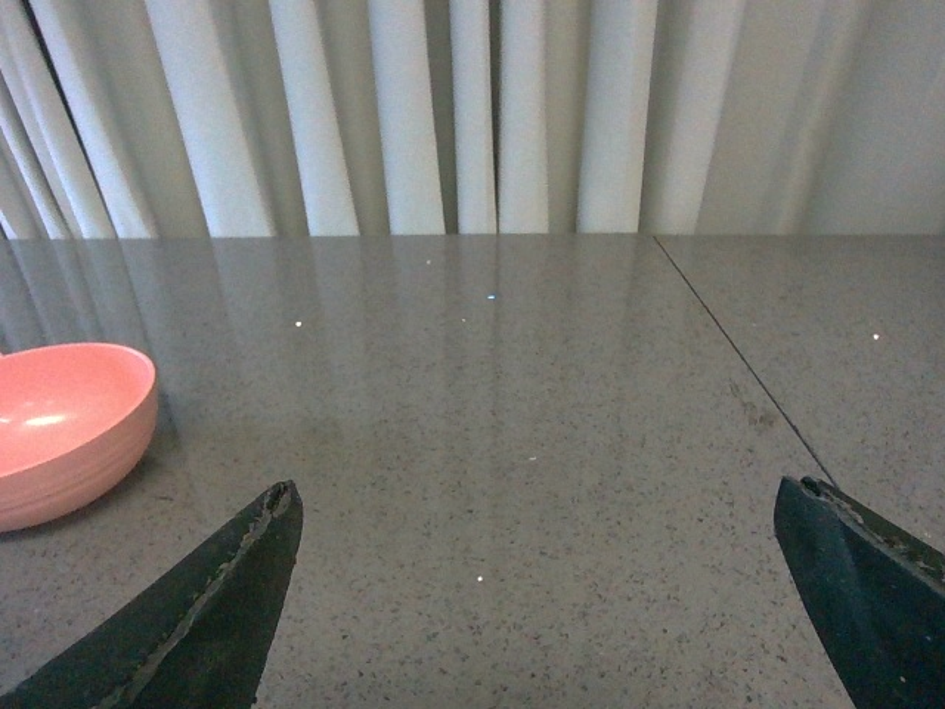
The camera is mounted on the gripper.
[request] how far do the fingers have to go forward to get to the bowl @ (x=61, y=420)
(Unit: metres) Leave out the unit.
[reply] 0.233
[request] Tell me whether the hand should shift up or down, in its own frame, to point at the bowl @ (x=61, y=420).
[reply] down
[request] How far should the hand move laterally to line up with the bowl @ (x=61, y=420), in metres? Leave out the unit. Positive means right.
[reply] -0.278
